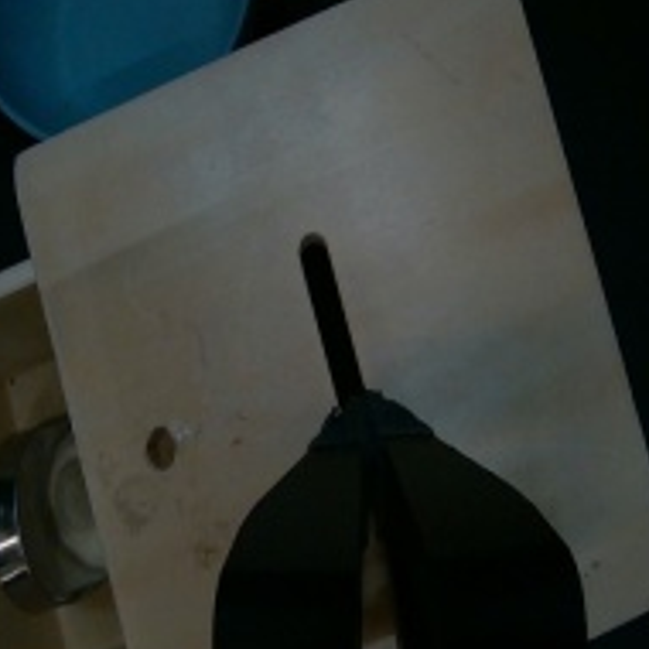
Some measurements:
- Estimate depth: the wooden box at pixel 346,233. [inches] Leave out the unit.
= 5.6
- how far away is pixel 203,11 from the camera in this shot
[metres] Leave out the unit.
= 0.249
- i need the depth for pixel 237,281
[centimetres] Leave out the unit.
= 14.1
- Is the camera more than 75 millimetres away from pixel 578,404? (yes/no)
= Yes.
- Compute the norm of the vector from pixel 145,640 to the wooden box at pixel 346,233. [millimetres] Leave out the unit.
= 95
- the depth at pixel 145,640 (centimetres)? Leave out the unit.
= 13.6
